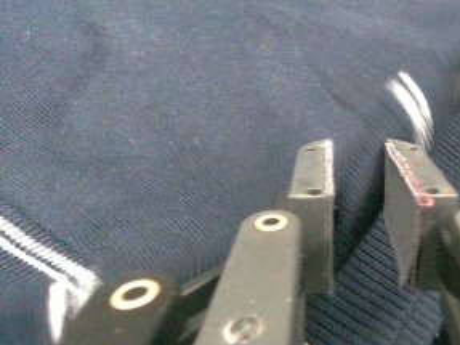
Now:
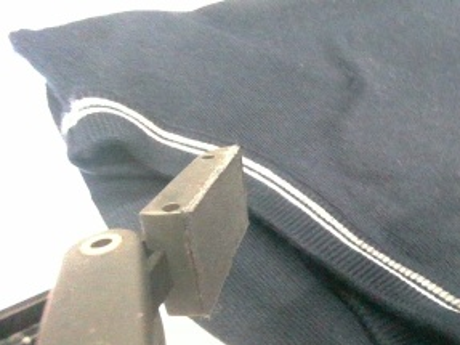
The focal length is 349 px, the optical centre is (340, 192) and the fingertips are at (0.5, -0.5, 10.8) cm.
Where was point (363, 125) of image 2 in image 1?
[96, 102]
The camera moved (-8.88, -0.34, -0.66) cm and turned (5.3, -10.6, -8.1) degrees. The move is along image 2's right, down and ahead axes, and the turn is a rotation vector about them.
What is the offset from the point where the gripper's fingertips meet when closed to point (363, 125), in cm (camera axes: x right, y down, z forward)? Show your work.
In image 1: (96, 102)
Lens distortion: small
Corrected for the turn = (96, 102) rotated by (-5.3, 10.6, 8.1) degrees = (196, 118)
Disparity in x = 196 - 363 = -167 px
Pixels from centre = 196 - 340 = -144 px
Depth = (focal length * move right - pixels from centre * move ahead) / disparity = (349 * (-8.88) - (-144) * (-0.66)) / (-167) = (-3099.12 - 95.04) / (-167) = -3194.16 / (-167) = 19.1 cm
Right of the camera = (x - centre x) * depth / focal length = (363 - 340) * 19.1 / 349 = 1.3 cm
Down from the camera = (y - centre y) * depth / focal length = (125 - 192) * 19.1 / 349 = -3.7 cm
Offset = (right, down, depth) - fingertips = (1.3, -3.7, 19.1) - (0.5, -0.5, 10.8) = (0.8, -3.2, 8.3) cm
Between the fingers? no
